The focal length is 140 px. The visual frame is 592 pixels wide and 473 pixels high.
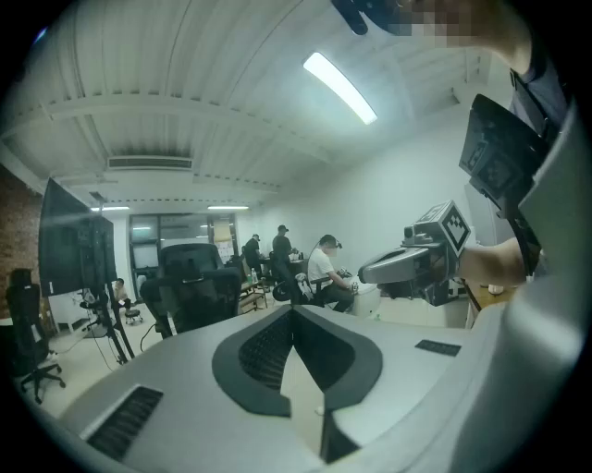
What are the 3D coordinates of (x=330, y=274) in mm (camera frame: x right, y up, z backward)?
(467, -512, -1605)

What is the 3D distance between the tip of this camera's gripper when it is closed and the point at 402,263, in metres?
0.148

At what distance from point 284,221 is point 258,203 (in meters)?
1.663

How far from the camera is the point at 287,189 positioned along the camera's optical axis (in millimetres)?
3837

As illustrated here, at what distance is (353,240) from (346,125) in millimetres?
2052

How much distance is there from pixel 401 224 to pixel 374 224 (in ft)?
1.505

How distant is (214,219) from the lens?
4.304m

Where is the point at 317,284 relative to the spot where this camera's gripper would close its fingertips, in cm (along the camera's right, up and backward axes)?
(29.3, -55.0, -144.3)

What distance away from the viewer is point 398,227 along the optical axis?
74.08 inches

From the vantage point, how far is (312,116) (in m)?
1.704

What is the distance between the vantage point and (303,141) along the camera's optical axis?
219.4 centimetres

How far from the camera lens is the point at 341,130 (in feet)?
6.674

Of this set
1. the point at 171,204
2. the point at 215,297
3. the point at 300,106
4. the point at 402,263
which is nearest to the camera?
the point at 402,263

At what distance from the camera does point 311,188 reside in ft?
10.498

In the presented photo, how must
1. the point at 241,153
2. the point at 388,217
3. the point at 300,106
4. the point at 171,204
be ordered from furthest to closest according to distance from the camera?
the point at 171,204 > the point at 241,153 > the point at 388,217 > the point at 300,106

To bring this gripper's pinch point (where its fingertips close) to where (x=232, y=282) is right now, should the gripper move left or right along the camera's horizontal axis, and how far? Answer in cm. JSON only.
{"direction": "left", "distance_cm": 34.1}

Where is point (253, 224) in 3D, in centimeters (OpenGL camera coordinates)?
(-139.5, 31.2, -502.7)

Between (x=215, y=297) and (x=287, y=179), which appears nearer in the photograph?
(x=215, y=297)

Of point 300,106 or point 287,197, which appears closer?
point 300,106

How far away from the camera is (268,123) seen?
5.644ft

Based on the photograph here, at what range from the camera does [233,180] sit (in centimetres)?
316.6

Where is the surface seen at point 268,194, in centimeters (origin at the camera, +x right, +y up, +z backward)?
(-77.1, 127.2, -453.0)

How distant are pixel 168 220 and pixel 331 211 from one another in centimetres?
468.6

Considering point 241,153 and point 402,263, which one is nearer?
point 402,263

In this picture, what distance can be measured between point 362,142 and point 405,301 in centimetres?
283.3

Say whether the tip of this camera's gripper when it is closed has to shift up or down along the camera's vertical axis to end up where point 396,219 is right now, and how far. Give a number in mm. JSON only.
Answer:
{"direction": "up", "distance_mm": 260}

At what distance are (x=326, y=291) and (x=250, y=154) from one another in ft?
8.719
